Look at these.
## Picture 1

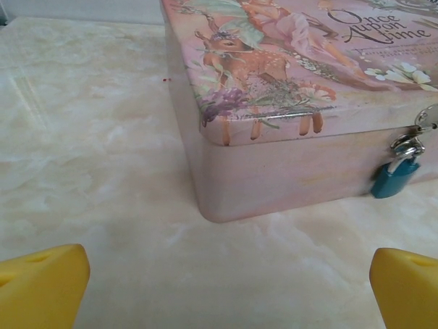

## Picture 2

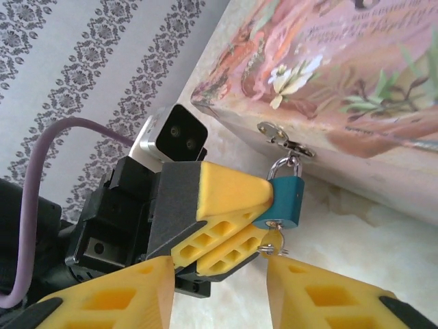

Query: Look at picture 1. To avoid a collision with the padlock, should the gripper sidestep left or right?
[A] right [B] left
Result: B
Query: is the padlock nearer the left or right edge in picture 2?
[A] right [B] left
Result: A
